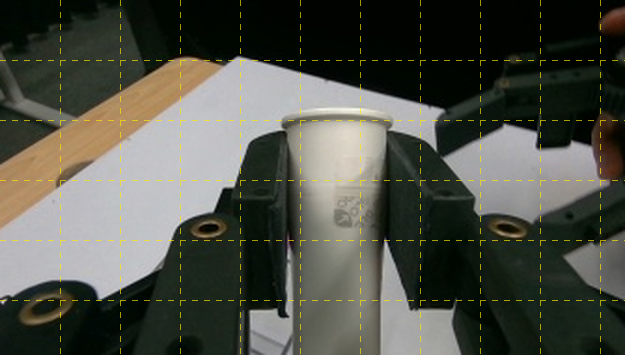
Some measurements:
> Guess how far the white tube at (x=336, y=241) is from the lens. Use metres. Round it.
0.10 m
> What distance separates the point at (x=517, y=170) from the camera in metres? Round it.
0.38 m
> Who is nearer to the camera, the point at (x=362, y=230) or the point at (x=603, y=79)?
The point at (x=362, y=230)
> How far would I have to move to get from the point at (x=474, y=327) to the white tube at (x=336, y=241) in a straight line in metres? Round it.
0.03 m
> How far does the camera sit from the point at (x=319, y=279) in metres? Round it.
0.10 m
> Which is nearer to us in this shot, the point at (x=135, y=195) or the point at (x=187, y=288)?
The point at (x=187, y=288)
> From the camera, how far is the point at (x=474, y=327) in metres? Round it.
0.08 m
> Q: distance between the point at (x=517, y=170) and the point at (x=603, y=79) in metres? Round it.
0.19 m
